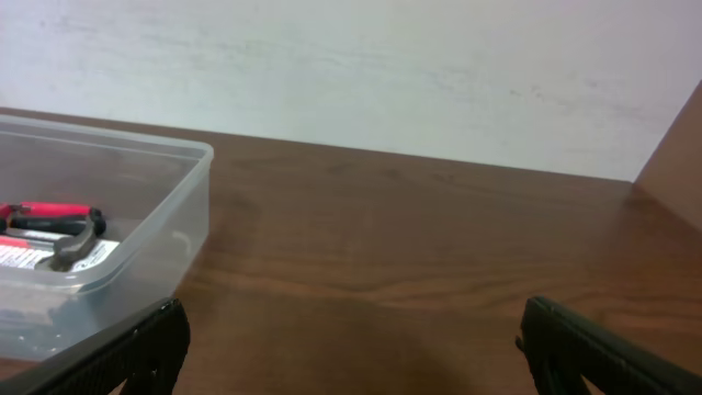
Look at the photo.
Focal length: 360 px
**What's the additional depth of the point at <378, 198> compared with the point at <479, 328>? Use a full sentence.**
From the viewpoint, the point at <378, 198> is farther than the point at <479, 328> by approximately 175 mm.

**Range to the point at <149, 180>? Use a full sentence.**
By my estimate, the point at <149, 180> is 357 mm from the camera.

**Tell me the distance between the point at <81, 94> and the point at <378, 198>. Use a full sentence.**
As the crow flies, the point at <81, 94> to the point at <378, 198> is 522 mm.

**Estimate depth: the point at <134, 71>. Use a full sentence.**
The range from the camera to the point at <134, 71> is 564 mm.

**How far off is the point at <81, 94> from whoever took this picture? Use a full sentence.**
The point at <81, 94> is at a depth of 584 mm.

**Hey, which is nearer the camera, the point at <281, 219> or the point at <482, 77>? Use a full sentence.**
For the point at <281, 219> versus the point at <482, 77>, closer to the camera is the point at <281, 219>.

